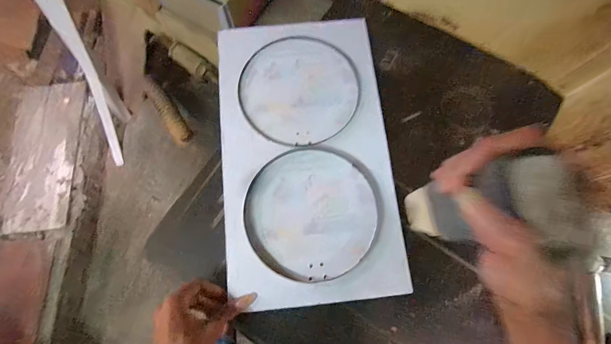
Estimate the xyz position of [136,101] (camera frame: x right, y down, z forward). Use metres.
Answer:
(-0.719, -0.301, 1.307)

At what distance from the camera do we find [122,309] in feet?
3.781

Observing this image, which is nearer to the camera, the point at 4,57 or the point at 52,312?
the point at 52,312

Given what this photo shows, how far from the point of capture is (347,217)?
0.463 m

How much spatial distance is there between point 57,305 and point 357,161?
126.3cm

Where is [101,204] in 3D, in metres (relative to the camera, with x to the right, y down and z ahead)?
(-0.848, 0.136, 1.280)

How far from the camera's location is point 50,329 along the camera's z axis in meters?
1.087

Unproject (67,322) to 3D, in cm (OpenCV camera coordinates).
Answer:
(-86.1, 54.5, 111.8)

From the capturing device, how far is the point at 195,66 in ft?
2.976

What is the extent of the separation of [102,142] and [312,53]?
3.630 feet

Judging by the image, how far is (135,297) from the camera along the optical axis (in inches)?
45.01

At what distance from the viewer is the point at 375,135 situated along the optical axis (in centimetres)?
49.4

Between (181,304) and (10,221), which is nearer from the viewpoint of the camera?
(181,304)

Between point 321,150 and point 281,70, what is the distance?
16.4cm

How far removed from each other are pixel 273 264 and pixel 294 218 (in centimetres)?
7.3

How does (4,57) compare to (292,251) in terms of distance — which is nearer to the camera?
(292,251)

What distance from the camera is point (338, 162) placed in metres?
0.482

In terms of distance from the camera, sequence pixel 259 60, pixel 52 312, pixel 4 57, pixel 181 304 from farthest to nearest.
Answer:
pixel 4 57
pixel 52 312
pixel 259 60
pixel 181 304

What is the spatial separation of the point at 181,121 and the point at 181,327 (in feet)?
2.150

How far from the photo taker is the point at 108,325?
1136 mm

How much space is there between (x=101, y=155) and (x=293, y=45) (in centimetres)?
109.1

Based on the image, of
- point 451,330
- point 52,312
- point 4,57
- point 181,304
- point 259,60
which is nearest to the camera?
point 181,304

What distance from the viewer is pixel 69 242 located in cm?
115.0
